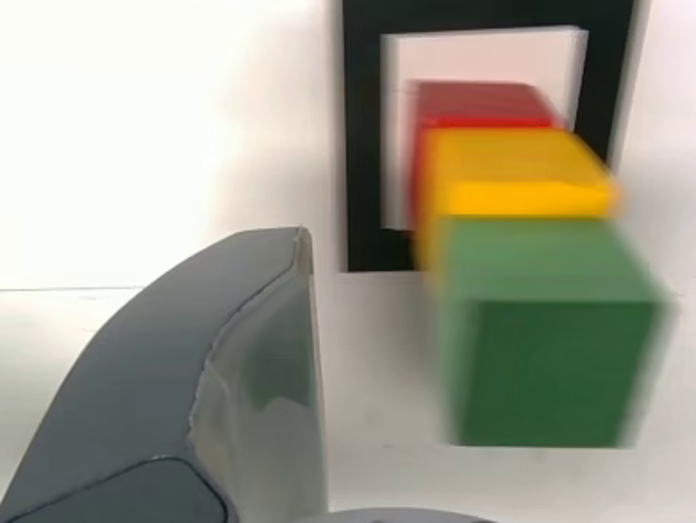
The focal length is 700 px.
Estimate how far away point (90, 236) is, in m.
0.270
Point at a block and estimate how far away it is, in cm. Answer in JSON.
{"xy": [550, 313], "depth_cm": 14.4}
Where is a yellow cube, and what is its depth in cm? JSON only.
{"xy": [504, 174], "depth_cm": 17.2}
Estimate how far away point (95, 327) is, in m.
0.292
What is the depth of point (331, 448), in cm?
32.5
